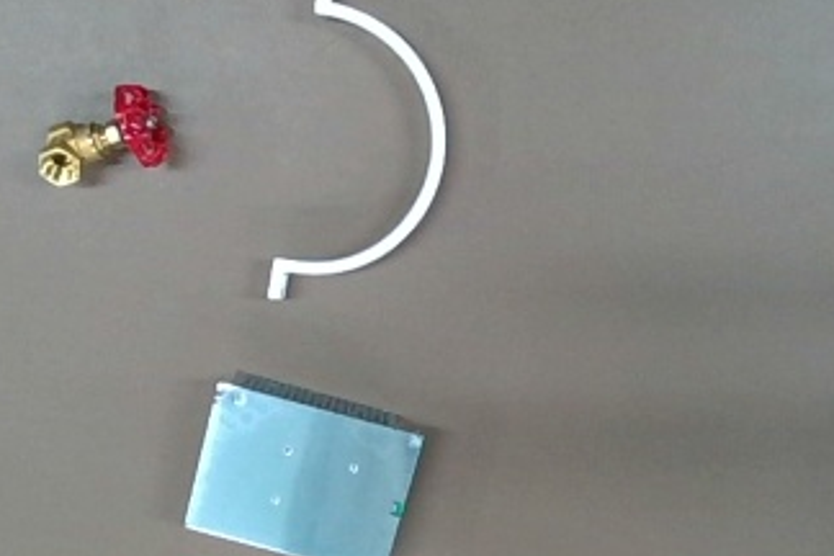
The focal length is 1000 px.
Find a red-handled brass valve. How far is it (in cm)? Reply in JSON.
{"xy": [75, 145], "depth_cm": 59.6}
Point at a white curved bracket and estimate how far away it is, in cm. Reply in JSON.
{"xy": [328, 3], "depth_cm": 58.7}
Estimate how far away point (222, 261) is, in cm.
63.3
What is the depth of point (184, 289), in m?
0.637
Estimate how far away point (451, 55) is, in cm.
60.4
